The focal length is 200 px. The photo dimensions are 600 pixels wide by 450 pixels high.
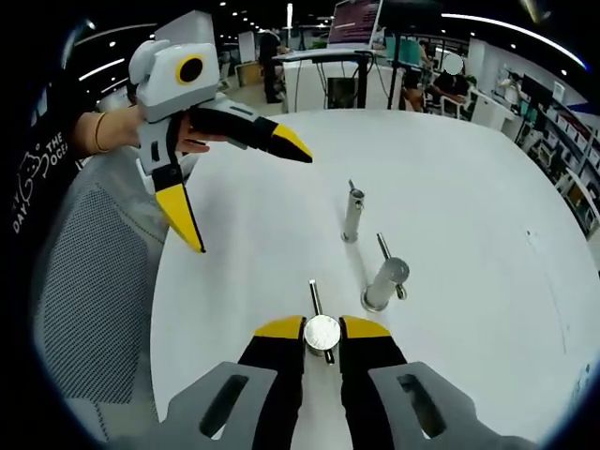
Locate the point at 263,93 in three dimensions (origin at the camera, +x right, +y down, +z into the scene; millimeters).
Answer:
(-1001, -2763, 3269)

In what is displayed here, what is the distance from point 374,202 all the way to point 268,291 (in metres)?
0.164

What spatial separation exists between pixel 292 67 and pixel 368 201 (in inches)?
75.60

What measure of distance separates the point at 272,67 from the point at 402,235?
11.587ft

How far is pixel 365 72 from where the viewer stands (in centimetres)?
56.4

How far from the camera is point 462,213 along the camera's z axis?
229mm

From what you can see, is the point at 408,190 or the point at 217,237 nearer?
the point at 217,237

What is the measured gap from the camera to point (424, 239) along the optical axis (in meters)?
0.205

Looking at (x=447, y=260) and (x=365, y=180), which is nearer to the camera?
(x=447, y=260)

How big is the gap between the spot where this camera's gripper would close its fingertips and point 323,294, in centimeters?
4.9

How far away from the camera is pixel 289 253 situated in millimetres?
203

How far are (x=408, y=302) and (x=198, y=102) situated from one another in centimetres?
27.4

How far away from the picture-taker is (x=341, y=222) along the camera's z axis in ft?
0.740

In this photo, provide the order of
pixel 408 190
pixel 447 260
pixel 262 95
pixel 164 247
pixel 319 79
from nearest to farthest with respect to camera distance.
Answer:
pixel 447 260 → pixel 164 247 → pixel 408 190 → pixel 319 79 → pixel 262 95

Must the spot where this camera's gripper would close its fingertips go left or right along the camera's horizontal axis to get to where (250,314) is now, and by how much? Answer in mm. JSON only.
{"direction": "left", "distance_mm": 61}

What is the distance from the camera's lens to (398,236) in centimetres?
21.0

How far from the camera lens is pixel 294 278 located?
18.6cm

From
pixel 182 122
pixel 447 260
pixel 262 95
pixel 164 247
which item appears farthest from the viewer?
pixel 262 95

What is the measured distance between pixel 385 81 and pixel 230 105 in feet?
6.339

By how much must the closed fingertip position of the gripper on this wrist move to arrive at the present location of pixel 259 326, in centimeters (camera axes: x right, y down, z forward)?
(-5.2, 2.5, 3.1)

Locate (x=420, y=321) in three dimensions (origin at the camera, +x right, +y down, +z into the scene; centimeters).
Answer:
(10.0, 8.6, 15.1)

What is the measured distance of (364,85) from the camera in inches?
24.22

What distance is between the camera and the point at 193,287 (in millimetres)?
179

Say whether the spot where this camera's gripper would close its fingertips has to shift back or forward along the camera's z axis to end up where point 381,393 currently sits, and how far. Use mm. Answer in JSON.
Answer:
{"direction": "back", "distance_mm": 83}

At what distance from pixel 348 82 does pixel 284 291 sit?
222.8 cm

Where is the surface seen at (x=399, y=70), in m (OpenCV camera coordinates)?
(0.835, -1.521, 1.314)

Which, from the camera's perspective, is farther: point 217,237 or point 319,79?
point 319,79
